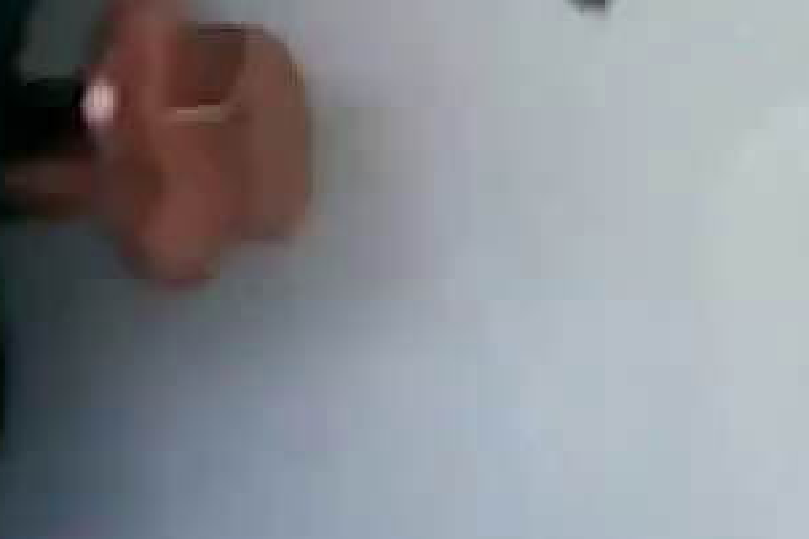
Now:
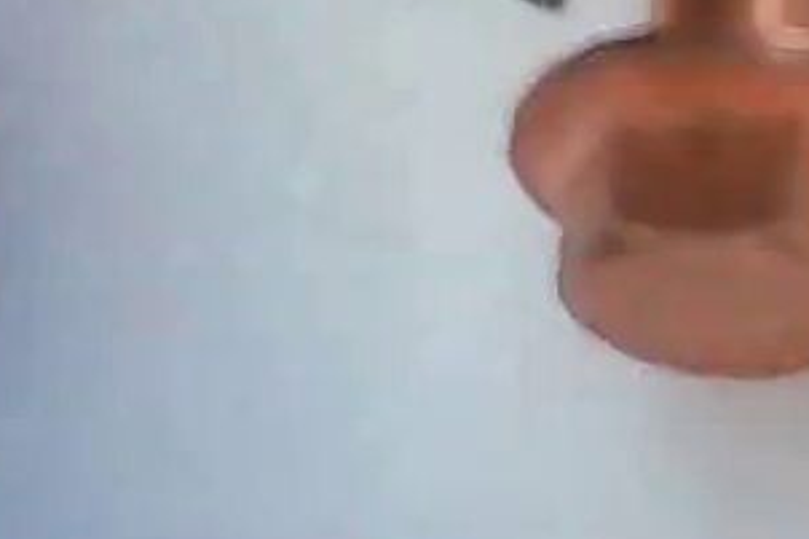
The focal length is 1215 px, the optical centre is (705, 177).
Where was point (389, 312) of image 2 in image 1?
[512, 365]
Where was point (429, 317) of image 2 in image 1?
[543, 364]
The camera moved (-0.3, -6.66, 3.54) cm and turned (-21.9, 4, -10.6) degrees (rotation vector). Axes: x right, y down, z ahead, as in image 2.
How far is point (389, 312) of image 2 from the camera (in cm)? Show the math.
Match in image 1: (512, 365)
Lens distortion: small
Corrected for the turn = (512, 365) rotated by (21.9, -4, 10.6) degrees = (430, -153)
Shift in y = -153 - 312 = -465 px
Pixels from centre = -153 - 177 = -330 px
Depth = (focal length * move down - pixels from centre * move ahead) / shift = (1215 * (-6.66) - (-330) * 3.54) / (-465) = (-8091.9 - (-1168.2)) / (-465) = -6923.7 / (-465) = 14.9 cm
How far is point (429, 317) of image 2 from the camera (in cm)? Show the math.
Match in image 1: (543, 364)
Lens distortion: small
Corrected for the turn = (543, 364) rotated by (21.9, -4, 10.6) degrees = (462, -148)
Shift in y = -148 - 317 = -465 px
Pixels from centre = -148 - 177 = -325 px
Depth = (focal length * move down - pixels from centre * move ahead) / shift = (1215 * (-6.66) - (-325) * 3.54) / (-465) = (-8091.9 - (-1150.5)) / (-465) = -6941.4 / (-465) = 14.9 cm
